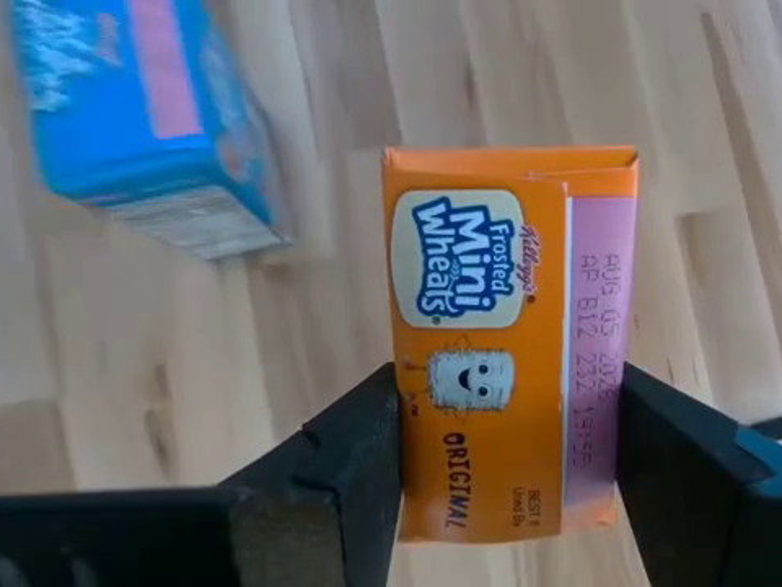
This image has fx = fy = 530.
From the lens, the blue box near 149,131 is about 14.0 cm away.
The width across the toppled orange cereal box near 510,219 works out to 3.6 cm.
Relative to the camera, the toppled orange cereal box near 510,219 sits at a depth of 7.7 cm.
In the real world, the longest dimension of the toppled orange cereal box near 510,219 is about 6.4 cm.
